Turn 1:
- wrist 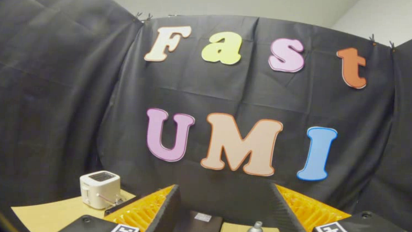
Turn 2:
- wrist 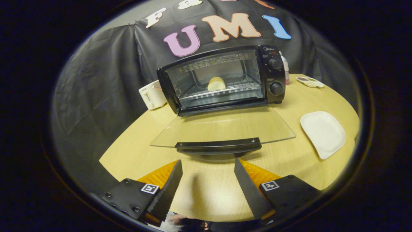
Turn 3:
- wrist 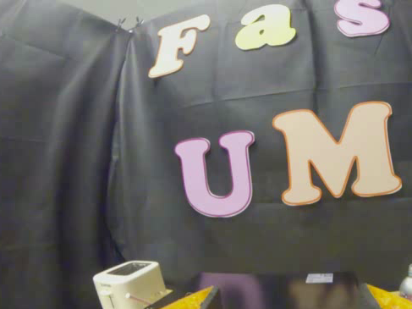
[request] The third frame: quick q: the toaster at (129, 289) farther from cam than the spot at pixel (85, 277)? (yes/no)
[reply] no
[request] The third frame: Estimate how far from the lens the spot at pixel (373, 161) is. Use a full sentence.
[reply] In camera coordinates, the spot at pixel (373, 161) has a depth of 67.2 cm.
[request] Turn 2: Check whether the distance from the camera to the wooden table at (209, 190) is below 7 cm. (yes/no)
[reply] no
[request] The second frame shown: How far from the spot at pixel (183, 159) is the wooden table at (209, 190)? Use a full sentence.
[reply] Measured in 3D, the distance from the wooden table at (209, 190) to the spot at pixel (183, 159) is 10.2 cm.
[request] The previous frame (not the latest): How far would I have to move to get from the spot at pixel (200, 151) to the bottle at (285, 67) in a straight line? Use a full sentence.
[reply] In the real scene, the spot at pixel (200, 151) and the bottle at (285, 67) are separated by 54.5 cm, point to point.
